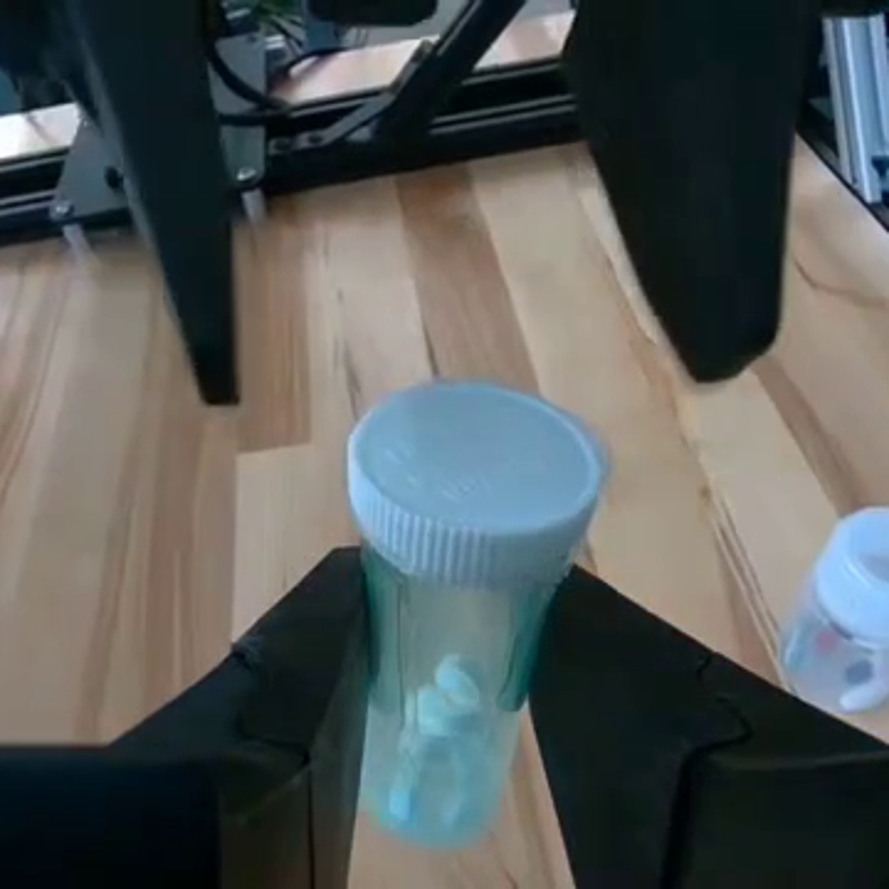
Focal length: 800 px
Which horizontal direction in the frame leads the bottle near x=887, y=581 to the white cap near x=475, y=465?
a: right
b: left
b: left
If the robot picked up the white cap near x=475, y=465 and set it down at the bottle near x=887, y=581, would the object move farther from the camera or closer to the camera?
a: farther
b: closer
a: farther
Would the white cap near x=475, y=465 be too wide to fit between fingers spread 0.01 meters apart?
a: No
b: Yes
b: Yes
